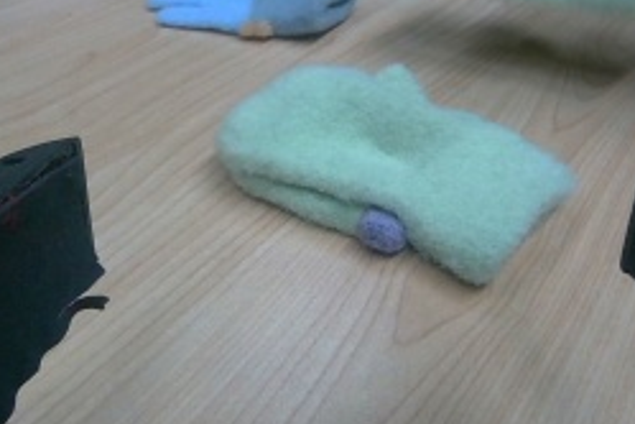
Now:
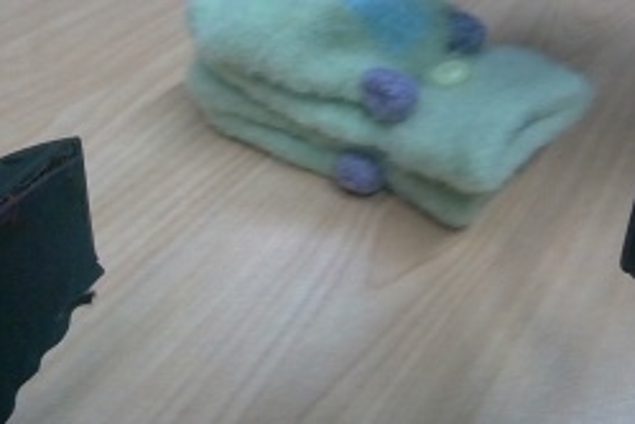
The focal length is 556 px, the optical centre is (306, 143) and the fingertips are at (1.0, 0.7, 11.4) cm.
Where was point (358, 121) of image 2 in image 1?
[378, 181]
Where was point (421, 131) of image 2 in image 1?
[438, 191]
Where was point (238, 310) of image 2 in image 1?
[267, 368]
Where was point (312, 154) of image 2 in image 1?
[336, 214]
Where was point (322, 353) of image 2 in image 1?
[351, 412]
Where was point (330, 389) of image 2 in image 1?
out of view
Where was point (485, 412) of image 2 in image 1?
out of view
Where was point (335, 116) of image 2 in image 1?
[357, 176]
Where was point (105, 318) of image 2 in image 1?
[136, 375]
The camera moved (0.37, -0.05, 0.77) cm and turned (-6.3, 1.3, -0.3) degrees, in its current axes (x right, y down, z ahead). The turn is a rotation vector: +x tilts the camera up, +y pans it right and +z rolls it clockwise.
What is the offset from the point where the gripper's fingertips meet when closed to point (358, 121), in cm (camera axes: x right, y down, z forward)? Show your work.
In image 1: (378, 181)
Lens distortion: small
Without the rotation = (378, 181) rotated by (6.3, -1.3, 0.3) degrees = (365, 120)
Parallax in x = 365 - 358 = 7 px, too small to triangulate
Depth ~ 16.8 cm
Right of the camera = (x - centre x) * depth / focal length = (358 - 306) * 16.8 / 556 = 1.6 cm
Down from the camera = (y - centre y) * depth / focal length = (121 - 143) * 16.8 / 556 = -0.7 cm
From the fingertips = (right, down, depth) - fingertips = (1.6, -0.7, 16.8) - (1.0, 0.7, 11.4) = (0.6, -1.4, 5.4) cm
Between the fingers? no
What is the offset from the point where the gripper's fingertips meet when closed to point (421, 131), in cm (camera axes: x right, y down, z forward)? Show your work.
In image 1: (438, 191)
Lens distortion: small
Without the rotation = (438, 191) rotated by (6.3, -1.3, 0.3) degrees = (424, 130)
Parallax in x = 424 - 421 = 3 px, too small to triangulate
Depth ~ 15.4 cm
Right of the camera = (x - centre x) * depth / focal length = (421 - 306) * 15.4 / 556 = 3.2 cm
Down from the camera = (y - centre y) * depth / focal length = (131 - 143) * 15.4 / 556 = -0.3 cm
From the fingertips = (right, down, depth) - fingertips = (3.2, -0.3, 15.4) - (1.0, 0.7, 11.4) = (2.2, -1.0, 4.0) cm
Between the fingers? no
